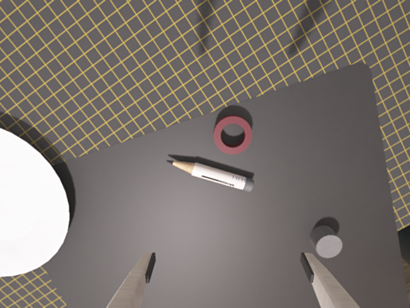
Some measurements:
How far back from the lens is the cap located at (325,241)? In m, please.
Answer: 0.362
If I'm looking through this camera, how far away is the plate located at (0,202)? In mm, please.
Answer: 381
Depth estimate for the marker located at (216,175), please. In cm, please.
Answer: 34.8
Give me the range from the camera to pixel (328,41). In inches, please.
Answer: 12.5
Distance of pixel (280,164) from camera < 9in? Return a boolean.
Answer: False
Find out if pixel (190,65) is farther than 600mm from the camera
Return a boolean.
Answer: False
